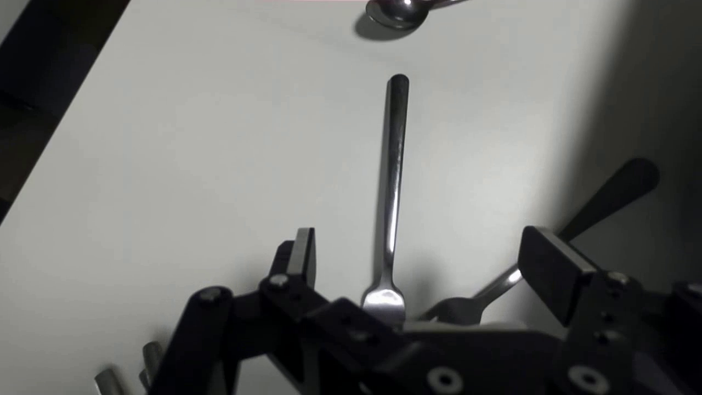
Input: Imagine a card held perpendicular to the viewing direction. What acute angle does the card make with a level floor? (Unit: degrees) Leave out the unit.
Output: 10
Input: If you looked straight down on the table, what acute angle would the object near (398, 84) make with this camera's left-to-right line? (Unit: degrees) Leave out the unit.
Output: 87
